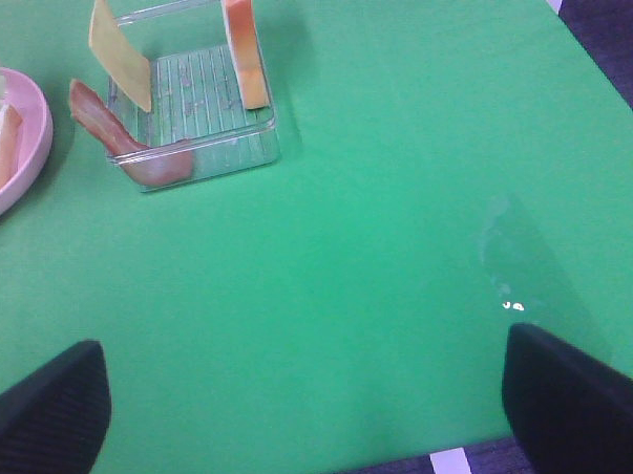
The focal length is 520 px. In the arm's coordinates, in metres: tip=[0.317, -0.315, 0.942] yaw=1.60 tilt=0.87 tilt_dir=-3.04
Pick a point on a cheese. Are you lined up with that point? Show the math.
Cheese: at (237, 23)
Where the gripper would land if it went straight down: (319, 462)
Offset right in the image ≈ -0.050 m
Offset up in the image ≈ 0.294 m
Image right, in the arm's axes = (cos(yaw), sin(yaw)) = (cos(1.60), sin(1.60)) = (-0.029, 1.000)
Image up, in the arm's axes = (-sin(yaw), cos(yaw)) = (-1.000, -0.029)
Move = offset right × image right + offset up × image up = -0.050 × (-0.029, 1.000) + 0.294 × (-1.000, -0.029) = (-0.293, -0.059) m
Target = tip + move = (0.317, -0.315) + (-0.293, -0.059) = (0.024, -0.374) m
Length of the move = √((-0.293)² + (-0.059)²) = 0.299 m
Lined up (within 0.02 m)? 0.299 ≥ 0.02, so no
